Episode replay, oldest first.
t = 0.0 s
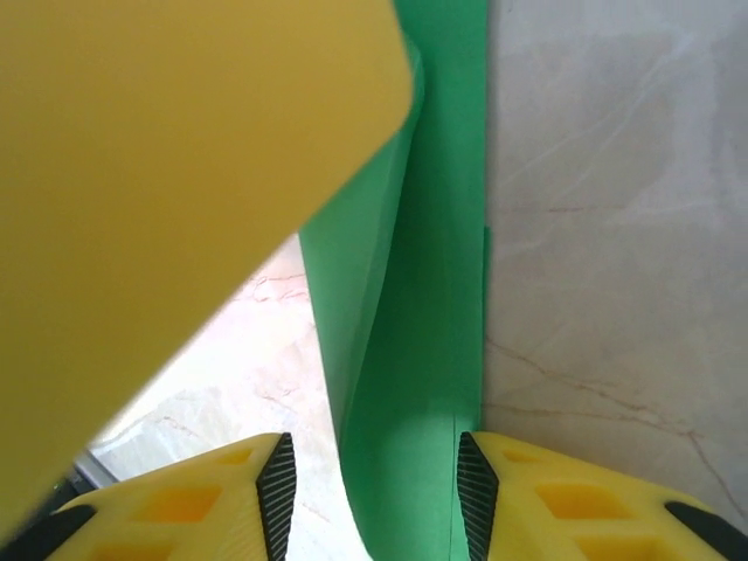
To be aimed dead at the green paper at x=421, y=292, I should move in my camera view up.
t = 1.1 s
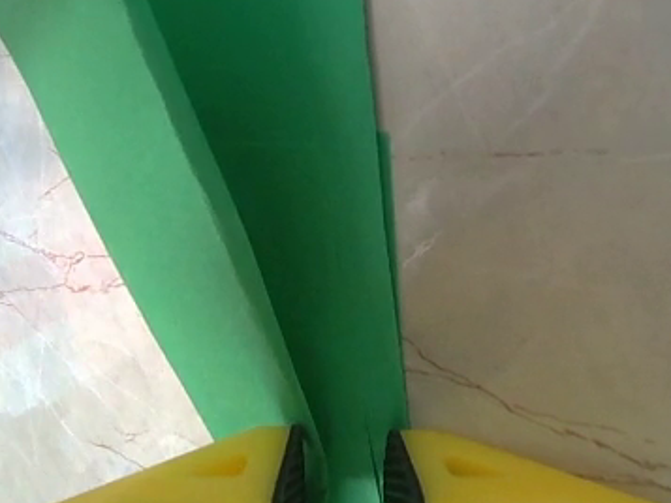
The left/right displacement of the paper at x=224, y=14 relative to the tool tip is 1.5 centimetres left.
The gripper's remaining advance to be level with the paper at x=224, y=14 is 1.9 centimetres.
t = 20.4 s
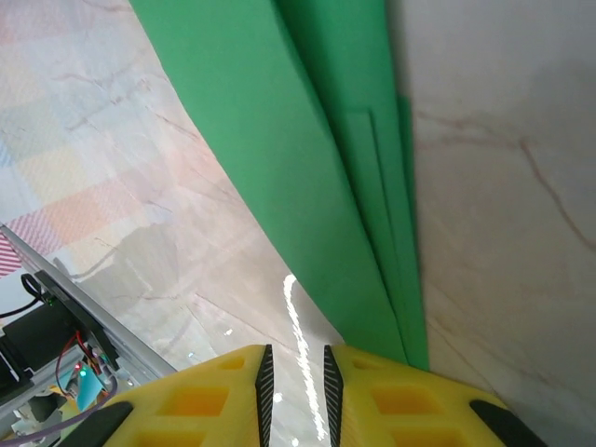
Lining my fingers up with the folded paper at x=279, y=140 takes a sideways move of 0.4 centimetres left.
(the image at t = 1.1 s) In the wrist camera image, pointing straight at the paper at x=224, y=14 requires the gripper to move up.
